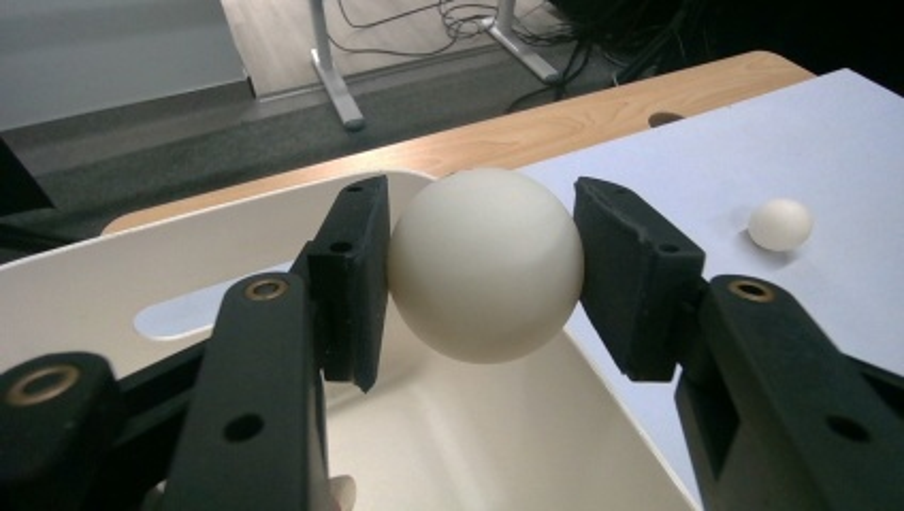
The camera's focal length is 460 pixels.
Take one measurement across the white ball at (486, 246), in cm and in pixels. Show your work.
Physical size ≈ 4.8 cm
Edge pixels: (486, 169), (486, 363)
Apparent size = 363 − 169 = 194 px
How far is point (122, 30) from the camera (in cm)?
137.4
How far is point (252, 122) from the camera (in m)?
1.537
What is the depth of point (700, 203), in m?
0.388
